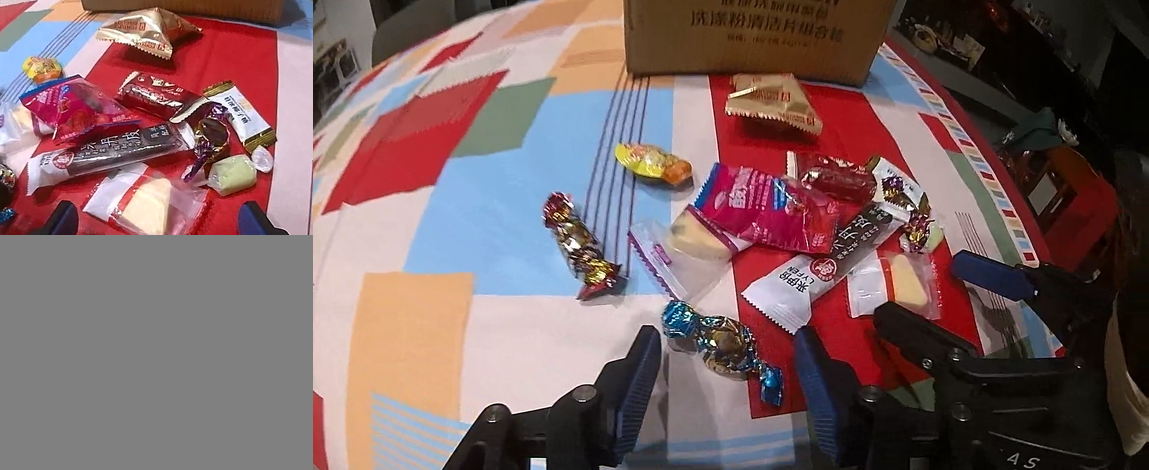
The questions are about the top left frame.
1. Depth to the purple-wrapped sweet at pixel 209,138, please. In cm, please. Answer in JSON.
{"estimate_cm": 13.6}
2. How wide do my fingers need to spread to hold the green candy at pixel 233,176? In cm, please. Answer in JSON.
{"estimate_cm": 2.0}
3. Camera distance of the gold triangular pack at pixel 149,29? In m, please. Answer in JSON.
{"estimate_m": 0.188}
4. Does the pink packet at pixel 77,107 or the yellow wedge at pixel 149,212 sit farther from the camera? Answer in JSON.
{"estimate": "pink packet"}
